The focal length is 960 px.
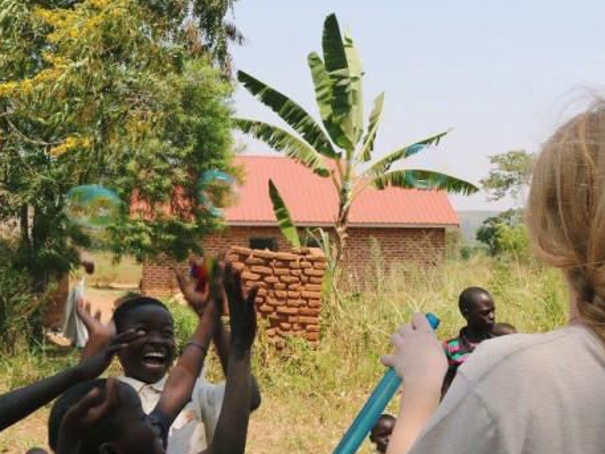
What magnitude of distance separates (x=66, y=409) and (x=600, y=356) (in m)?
1.23

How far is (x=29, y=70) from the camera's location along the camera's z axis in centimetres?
1143

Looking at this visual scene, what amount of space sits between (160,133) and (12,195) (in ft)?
6.97

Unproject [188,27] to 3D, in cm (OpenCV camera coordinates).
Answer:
(-156, -273, 1307)

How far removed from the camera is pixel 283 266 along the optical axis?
38.5 feet

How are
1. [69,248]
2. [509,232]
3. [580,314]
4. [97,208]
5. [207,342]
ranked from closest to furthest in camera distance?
[580,314], [207,342], [97,208], [69,248], [509,232]

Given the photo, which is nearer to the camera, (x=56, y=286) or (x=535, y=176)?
(x=535, y=176)

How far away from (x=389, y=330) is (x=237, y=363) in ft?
32.9

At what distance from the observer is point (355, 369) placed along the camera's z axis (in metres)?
11.2

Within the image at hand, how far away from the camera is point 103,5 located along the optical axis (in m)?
11.0

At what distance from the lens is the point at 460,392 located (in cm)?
140

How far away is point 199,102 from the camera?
15.4m

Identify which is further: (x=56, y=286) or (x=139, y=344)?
(x=56, y=286)

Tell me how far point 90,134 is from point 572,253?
33.8 feet

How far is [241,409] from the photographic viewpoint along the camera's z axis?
84.9 inches

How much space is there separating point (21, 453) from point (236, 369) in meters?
7.03

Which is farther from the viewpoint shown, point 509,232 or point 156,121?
point 509,232

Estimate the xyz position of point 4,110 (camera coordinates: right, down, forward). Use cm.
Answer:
(-373, -146, 1176)

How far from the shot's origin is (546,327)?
1173 centimetres

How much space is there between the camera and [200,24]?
1327cm

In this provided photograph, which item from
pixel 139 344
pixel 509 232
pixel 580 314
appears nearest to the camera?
pixel 580 314

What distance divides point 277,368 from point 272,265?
1317 mm

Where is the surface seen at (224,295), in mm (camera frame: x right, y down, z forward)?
(-174, 153, 2120)
